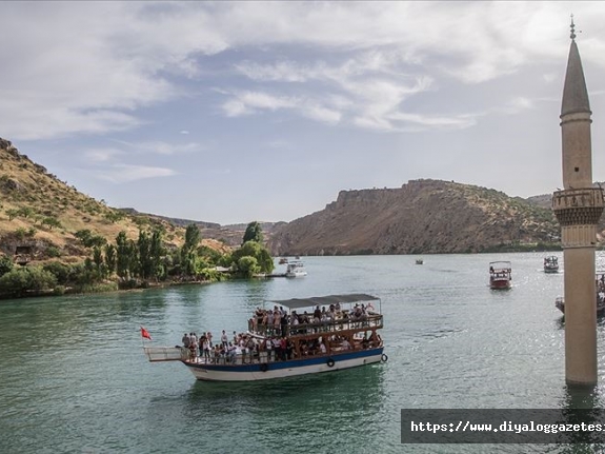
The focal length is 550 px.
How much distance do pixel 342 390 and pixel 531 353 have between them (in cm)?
1750

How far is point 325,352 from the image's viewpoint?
38.5 m

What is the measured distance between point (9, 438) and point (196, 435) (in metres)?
9.70

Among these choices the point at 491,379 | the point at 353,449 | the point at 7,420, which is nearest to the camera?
the point at 353,449

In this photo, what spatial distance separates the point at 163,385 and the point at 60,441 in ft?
33.2

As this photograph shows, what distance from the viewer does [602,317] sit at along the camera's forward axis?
58.2 m

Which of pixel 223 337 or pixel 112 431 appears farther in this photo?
pixel 223 337

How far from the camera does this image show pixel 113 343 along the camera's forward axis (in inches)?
2030

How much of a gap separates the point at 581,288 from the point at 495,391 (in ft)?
29.1

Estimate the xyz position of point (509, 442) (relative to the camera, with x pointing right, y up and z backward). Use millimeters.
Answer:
(9701, -10112, -25882)

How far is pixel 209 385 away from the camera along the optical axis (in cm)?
3630

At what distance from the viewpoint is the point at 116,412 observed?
3157cm

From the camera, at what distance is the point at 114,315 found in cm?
7166

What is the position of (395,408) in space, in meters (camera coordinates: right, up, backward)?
(5.29, -10.38, -31.50)

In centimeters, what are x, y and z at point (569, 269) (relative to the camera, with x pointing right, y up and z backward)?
(1403, -222, -2912)

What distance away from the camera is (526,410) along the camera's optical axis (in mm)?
29801

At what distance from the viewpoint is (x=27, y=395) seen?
115 ft

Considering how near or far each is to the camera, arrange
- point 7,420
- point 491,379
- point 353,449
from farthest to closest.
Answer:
point 491,379
point 7,420
point 353,449

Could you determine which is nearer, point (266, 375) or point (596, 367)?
point (596, 367)

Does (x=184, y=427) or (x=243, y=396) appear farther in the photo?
(x=243, y=396)

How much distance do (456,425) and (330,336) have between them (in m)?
12.9

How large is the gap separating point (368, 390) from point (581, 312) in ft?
44.3

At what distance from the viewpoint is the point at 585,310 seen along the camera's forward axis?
1121 inches
